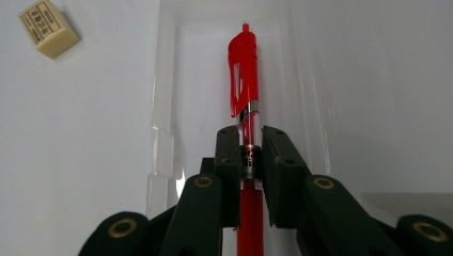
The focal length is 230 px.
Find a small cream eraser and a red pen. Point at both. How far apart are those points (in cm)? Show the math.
Small cream eraser: pixel (48, 29), depth ≈ 14.4 cm
Red pen: pixel (245, 80), depth ≈ 10.3 cm
Gap across the image ≈ 12.6 cm
Depth gap = 14.4 - 10.3 = 4.1 cm
Straight-line distance = √(gap across the image² + depth gap²) = √(12.6² + 4.1²) = 13.3 cm
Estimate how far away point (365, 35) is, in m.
0.13
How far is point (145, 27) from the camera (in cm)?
15.2
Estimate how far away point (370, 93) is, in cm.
12.4
